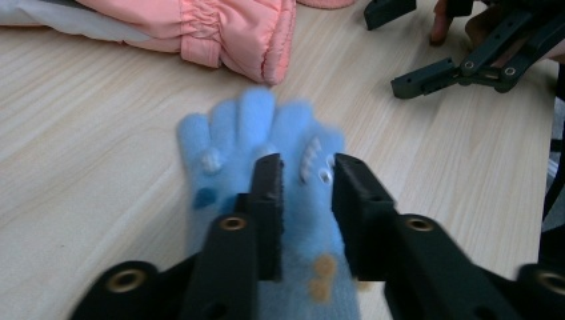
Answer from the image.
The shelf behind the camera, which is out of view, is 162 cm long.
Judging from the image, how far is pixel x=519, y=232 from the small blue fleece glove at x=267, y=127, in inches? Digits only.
7.5
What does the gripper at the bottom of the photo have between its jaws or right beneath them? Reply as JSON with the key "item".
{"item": "blue fuzzy glove"}
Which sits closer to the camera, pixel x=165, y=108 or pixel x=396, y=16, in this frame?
pixel x=165, y=108
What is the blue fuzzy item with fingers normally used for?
Keeping a hand warm
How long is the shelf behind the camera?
The shelf behind the camera is 162 cm long.
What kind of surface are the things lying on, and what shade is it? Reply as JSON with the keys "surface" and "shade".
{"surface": "wood-grain tabletop", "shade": "light"}
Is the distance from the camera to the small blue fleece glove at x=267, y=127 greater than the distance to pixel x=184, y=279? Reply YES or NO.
YES
